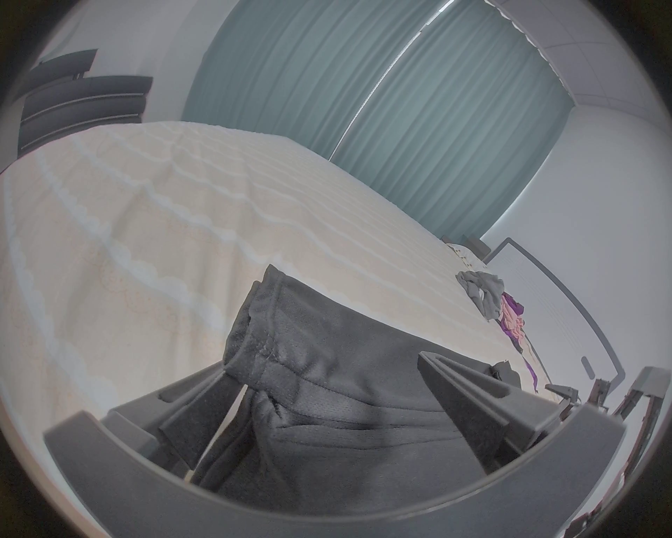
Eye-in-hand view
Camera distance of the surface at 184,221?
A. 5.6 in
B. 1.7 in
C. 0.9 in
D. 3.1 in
A. 5.6 in
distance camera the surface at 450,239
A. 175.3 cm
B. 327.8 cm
A. 175.3 cm
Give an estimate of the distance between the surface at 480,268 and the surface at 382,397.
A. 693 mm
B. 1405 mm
B. 1405 mm
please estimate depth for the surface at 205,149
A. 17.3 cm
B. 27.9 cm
B. 27.9 cm
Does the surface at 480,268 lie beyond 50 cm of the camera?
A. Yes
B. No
A. Yes
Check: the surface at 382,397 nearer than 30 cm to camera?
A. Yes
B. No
A. Yes
